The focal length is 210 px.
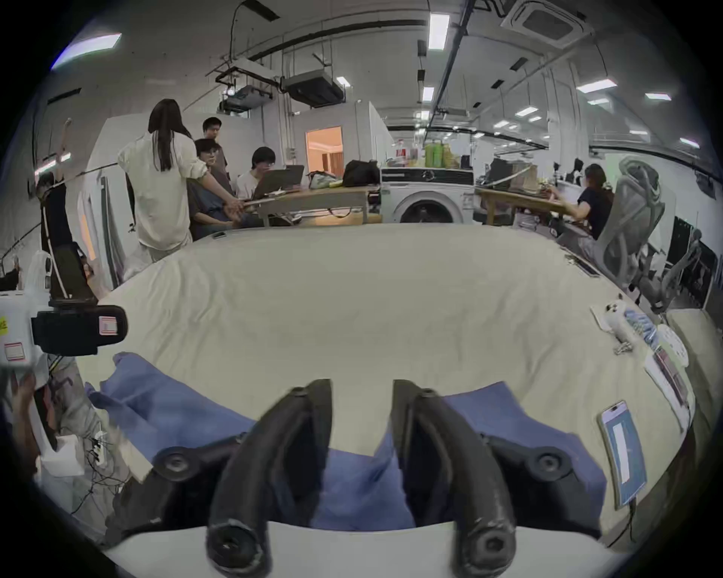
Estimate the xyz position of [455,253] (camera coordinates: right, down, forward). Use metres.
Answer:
(0.281, -0.108, 0.596)

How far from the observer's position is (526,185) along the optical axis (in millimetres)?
993

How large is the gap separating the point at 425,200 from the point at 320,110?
594.2 cm

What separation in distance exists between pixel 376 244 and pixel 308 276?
0.30 metres

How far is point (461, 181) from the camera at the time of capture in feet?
3.56

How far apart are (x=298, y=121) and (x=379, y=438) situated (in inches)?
280.29

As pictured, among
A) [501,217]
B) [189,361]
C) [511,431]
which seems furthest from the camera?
[501,217]

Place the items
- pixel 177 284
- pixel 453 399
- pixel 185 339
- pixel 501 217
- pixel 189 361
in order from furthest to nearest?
1. pixel 501 217
2. pixel 177 284
3. pixel 185 339
4. pixel 189 361
5. pixel 453 399

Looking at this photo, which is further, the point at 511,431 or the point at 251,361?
the point at 251,361

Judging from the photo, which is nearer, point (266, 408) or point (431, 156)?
point (266, 408)

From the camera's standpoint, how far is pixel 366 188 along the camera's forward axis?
1119mm

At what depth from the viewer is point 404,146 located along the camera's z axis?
1406mm

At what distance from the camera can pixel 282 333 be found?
32.2 cm

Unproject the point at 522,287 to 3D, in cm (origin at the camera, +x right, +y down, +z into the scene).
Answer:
(36.3, -0.3, 39.6)

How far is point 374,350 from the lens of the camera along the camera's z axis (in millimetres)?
286

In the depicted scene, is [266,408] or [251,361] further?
[251,361]

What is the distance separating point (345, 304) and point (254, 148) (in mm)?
6514

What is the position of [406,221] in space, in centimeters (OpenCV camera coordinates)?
(28.6, -43.2, 130.9)

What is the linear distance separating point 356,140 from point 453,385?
21.235 ft

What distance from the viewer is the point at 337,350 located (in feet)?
0.95

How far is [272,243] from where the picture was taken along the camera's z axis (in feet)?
2.63

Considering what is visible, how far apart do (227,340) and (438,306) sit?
0.37 meters

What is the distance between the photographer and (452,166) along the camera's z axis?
107.6 cm
